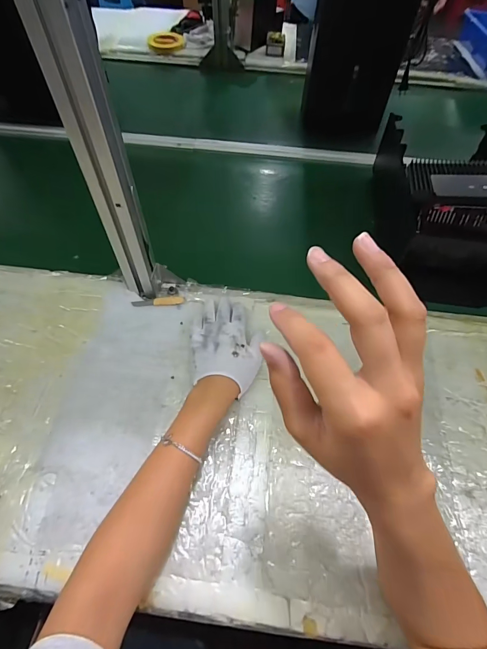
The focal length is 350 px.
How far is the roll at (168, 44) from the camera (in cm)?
110.1
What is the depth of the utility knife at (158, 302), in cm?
55.0
